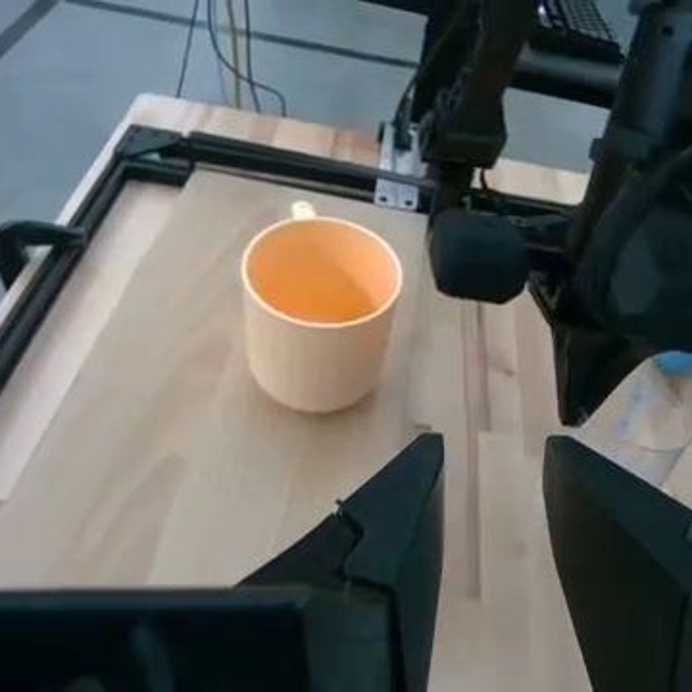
Q: side-to-side offset of the orange mug @ 323,306 from fingertips
Report lengths in cm. No need to be exact. Number only. Use signs: + is right.
A: -8
Q: With 50 cm more along my pointing direction, would I still be short of the orange mug @ 323,306? Answer yes or no.
A: No.
